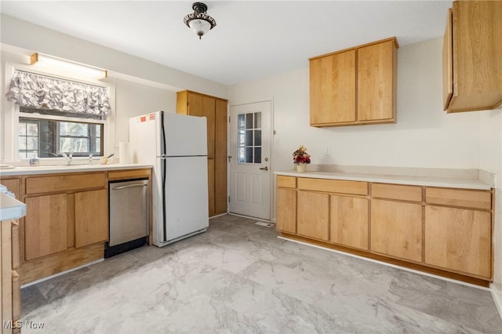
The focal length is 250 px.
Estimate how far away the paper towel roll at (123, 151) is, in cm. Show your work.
Endpoints: (124, 141), (124, 164)
Actual span ≈ 29.6 cm
Span in the image = 164 - 141 = 23 px
Depth = focal length · actual span / span in the image = 250 · 29.6 / 23 = 321.7 cm
